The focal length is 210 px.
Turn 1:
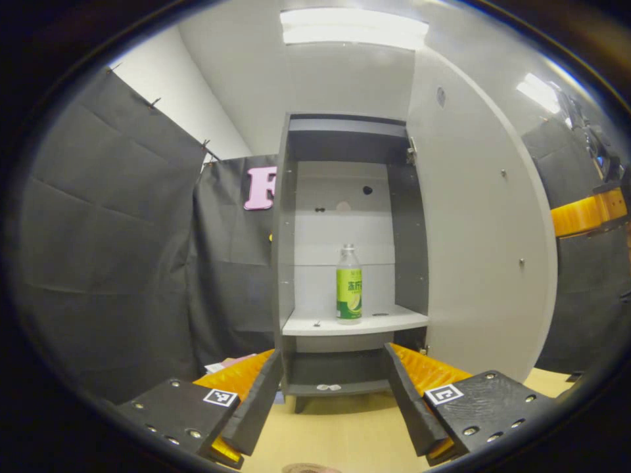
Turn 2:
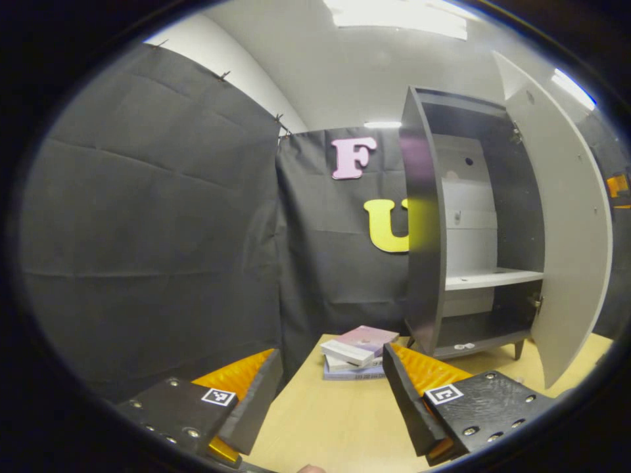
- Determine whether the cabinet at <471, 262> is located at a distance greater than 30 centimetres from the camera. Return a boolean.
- true
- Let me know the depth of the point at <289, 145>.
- ~129 centimetres
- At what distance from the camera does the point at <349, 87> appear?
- ~206 centimetres
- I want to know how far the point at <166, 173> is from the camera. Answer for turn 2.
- ~56 centimetres
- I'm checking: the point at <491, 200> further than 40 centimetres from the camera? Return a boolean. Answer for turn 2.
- true
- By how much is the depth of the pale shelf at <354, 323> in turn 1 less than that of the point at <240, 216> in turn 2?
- 46 centimetres
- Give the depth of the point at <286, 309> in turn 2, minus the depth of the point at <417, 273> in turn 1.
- 53 centimetres
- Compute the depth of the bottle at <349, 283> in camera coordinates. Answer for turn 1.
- ~48 centimetres
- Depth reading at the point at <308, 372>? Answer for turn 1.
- ~49 centimetres
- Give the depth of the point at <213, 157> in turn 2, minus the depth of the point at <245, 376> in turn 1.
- 67 centimetres
